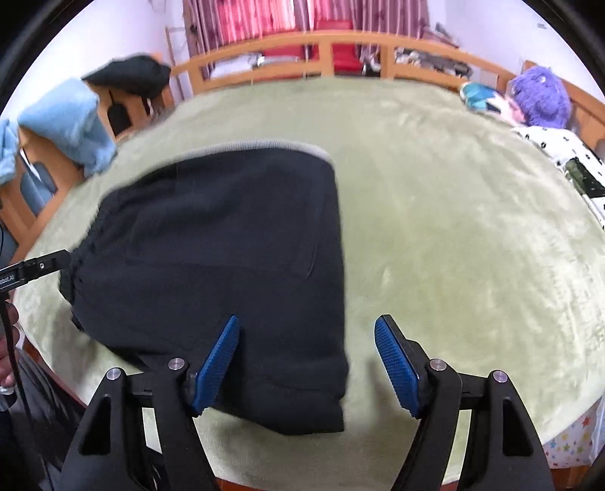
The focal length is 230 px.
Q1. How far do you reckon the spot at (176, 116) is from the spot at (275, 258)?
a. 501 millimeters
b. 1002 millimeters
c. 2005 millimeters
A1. b. 1002 millimeters

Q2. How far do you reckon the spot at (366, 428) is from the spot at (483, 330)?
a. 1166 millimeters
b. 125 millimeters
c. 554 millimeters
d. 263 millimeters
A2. b. 125 millimeters

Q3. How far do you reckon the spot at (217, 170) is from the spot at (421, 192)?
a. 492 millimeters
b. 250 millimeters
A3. b. 250 millimeters

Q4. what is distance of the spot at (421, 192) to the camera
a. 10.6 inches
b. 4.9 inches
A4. a. 10.6 inches

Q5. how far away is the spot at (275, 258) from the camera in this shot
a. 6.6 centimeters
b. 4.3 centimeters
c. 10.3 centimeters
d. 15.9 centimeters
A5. d. 15.9 centimeters

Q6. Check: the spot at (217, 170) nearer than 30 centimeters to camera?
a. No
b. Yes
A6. b. Yes

